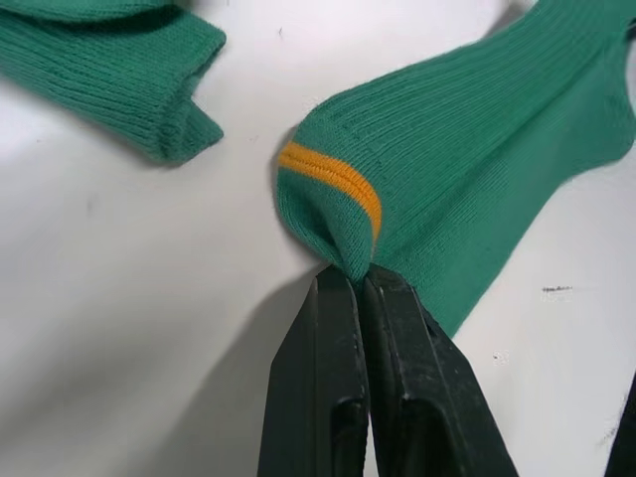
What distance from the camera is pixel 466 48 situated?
0.126 metres

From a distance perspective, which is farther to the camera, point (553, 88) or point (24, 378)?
point (553, 88)

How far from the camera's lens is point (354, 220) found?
0.087 m

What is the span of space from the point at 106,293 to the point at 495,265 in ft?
0.364

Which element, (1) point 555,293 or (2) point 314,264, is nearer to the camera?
(2) point 314,264

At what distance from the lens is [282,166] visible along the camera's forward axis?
3.61 inches

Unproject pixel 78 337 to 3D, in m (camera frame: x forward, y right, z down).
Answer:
(0.082, -0.051, 0.021)

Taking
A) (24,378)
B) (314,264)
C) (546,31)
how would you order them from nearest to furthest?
(24,378) → (314,264) → (546,31)

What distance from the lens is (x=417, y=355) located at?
2.50 inches

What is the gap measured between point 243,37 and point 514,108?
9.4 centimetres

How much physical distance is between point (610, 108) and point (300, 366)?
0.189 m

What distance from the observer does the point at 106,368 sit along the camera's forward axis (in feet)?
0.271

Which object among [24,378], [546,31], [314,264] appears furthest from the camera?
[546,31]

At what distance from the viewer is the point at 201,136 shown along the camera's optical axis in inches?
3.64

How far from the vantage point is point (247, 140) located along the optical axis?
10.5 cm

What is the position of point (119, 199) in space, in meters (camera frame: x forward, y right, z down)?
(0.088, -0.045, -0.009)

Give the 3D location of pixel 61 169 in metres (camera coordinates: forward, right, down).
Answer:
(0.085, -0.056, -0.015)

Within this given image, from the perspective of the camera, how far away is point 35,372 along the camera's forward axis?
0.078 m

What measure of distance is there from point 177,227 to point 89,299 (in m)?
0.024

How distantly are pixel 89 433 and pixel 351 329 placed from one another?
0.059 m

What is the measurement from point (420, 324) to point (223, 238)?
0.173 ft

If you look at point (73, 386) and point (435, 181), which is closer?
point (73, 386)

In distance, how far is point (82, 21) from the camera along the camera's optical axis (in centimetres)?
7.6
